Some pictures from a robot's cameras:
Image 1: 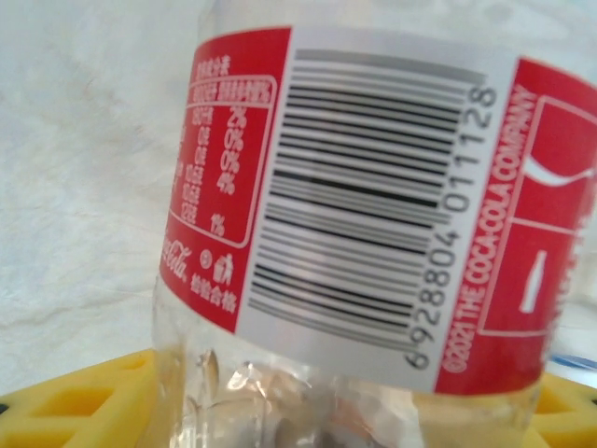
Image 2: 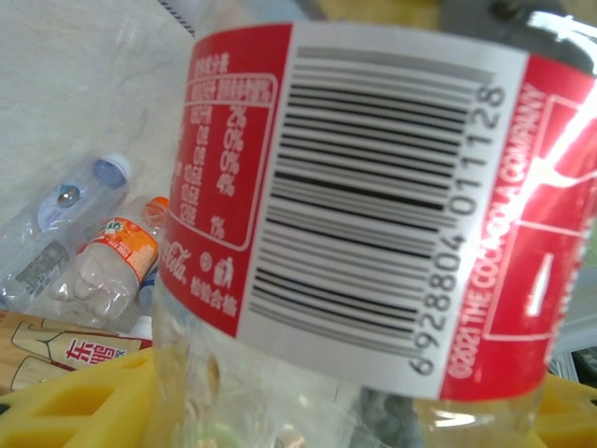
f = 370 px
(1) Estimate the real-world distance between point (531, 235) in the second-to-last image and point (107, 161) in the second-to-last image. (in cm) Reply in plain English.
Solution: That's roughly 16.6 cm.
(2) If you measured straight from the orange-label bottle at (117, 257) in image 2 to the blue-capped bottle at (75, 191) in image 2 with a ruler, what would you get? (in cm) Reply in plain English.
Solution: That's roughly 10.9 cm.
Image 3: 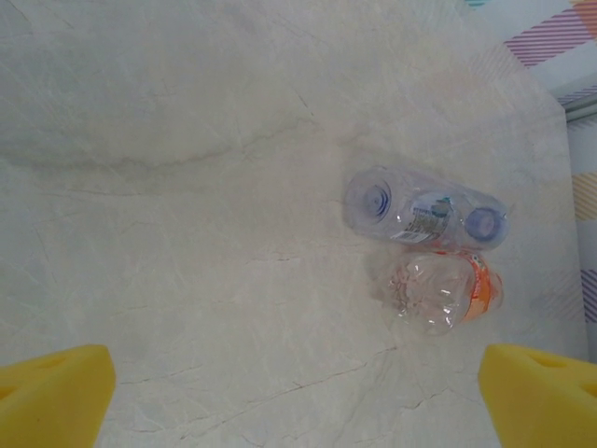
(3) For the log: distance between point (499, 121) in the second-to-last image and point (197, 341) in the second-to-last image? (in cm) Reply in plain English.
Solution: About 5.8 cm apart.
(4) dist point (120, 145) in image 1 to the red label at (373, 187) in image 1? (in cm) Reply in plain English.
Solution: About 14.8 cm.
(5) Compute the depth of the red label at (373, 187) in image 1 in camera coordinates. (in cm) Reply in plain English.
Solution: The camera is 5.4 cm from the red label at (373, 187) in image 1.
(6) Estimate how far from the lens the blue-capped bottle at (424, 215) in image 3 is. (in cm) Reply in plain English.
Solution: Around 24.4 cm.
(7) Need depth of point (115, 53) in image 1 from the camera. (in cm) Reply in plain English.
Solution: The camera is 16.6 cm from point (115, 53) in image 1.
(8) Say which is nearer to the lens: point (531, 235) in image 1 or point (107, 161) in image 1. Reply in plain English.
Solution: Closer: point (531, 235) in image 1
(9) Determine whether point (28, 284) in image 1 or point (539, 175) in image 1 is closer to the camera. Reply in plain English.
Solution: Point (539, 175) in image 1 is nearer the lens.
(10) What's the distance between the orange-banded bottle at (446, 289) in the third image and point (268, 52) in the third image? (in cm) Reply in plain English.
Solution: Around 20.0 cm.
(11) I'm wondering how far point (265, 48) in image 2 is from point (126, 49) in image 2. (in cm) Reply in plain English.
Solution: Roughly 59.6 cm in a straight line.
